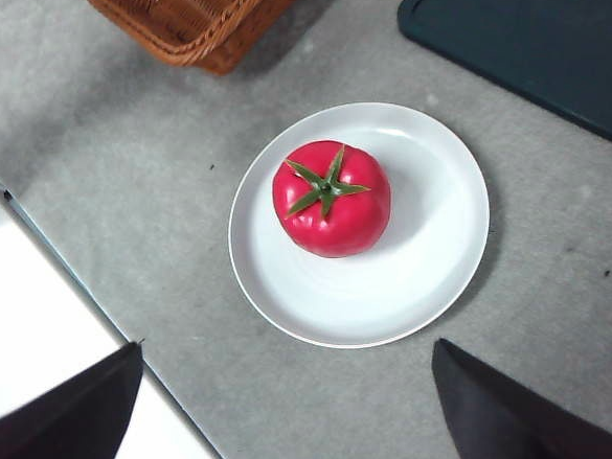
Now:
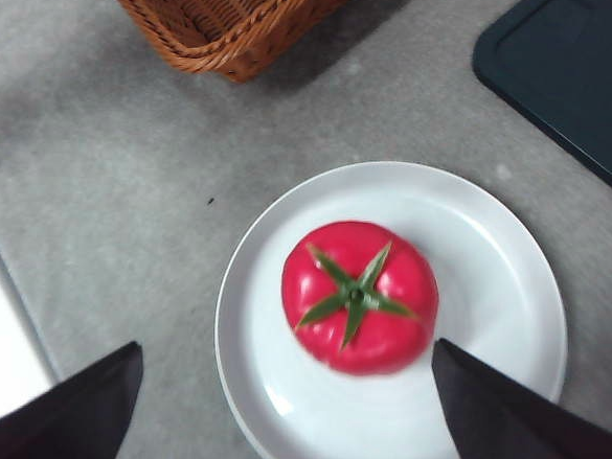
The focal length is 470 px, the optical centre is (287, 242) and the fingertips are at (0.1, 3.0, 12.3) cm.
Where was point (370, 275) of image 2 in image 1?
[333, 172]
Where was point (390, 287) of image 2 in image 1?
[349, 176]
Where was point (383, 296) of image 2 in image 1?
[344, 184]
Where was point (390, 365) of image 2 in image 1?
[362, 239]
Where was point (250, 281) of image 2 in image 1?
[252, 211]
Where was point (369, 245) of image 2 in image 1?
[331, 151]
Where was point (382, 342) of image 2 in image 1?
[348, 216]
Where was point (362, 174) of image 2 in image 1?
[325, 119]
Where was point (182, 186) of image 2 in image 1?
[188, 161]
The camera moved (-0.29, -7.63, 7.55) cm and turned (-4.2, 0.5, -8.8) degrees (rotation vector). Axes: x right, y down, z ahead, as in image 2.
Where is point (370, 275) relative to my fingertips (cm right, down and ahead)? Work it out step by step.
Match in image 1: (333, 172)
Lens distortion: small
With the camera's turn undone = (333, 172) rotated by (4.2, -0.5, 8.8) degrees = (342, 144)
Disparity in y = 144 - 275 = -131 px
Pixels from centre = 144 - 242 = -98 px
Depth = (focal length · move down - pixels from centre · move ahead) / disparity = (470 · (-7.63) - (-98) · 7.55) / (-131) = (-3586.1 - (-739.9)) / (-131) = -2846.2 / (-131) = 21.7 cm
Right of the camera = (x - centre x) · depth / focal length = (370 - 287) · 21.7 / 470 = 3.8 cm
Down from the camera = (y - centre y) · depth / focal length = (275 - 242) · 21.7 / 470 = 1.5 cm
Offset = (right, down, depth) - fingertips = (3.8, 1.5, 21.7) - (0.1, 3.0, 12.3) = (3.7, -1.5, 9.4) cm
Between the fingers? no
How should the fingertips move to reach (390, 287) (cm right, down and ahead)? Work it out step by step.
Match in image 1: (349, 176)
Lens distortion: small
With the camera's turn undone = (349, 176) rotated by (4.2, -0.5, 8.8) degrees = (358, 151)
Disparity in y = 151 - 287 = -136 px
Pixels from centre = 151 - 242 = -91 px
Depth = (focal length · move down - pixels from centre · move ahead) / disparity = (470 · (-7.63) - (-91) · 7.55) / (-136) = (-3586.1 - (-687.05)) / (-136) = -2899.05 / (-136) = 21.3 cm
Right of the camera = (x - centre x) · depth / focal length = (390 - 287) · 21.3 / 470 = 4.7 cm
Down from the camera = (y - centre y) · depth / focal length = (287 - 242) · 21.3 / 470 = 2.0 cm
Offset = (right, down, depth) - fingertips = (4.7, 2.0, 21.3) - (0.1, 3.0, 12.3) = (4.6, -1.0, 9.0) cm
Between the fingers? no
